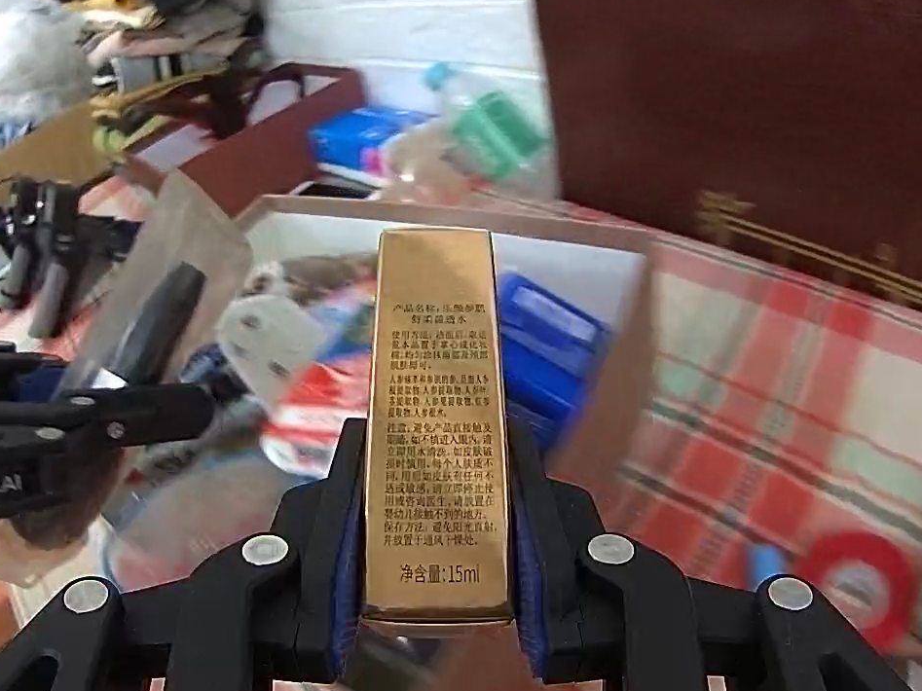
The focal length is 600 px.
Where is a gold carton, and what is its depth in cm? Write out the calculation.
Pixel: (436, 478)
Endpoints: (367, 431), (504, 431)
Apparent size = 504 - 367 = 137 px
Physical size: about 2.3 cm
Depth = focal length * physical size / apparent size = 600 * 2.3 / 137 = 10.1 cm
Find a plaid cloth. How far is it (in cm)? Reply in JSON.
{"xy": [809, 408], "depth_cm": 31.3}
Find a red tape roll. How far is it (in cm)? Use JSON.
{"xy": [864, 575], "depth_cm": 21.3}
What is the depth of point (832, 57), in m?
0.312
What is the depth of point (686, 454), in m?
0.317
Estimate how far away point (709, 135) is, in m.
0.423
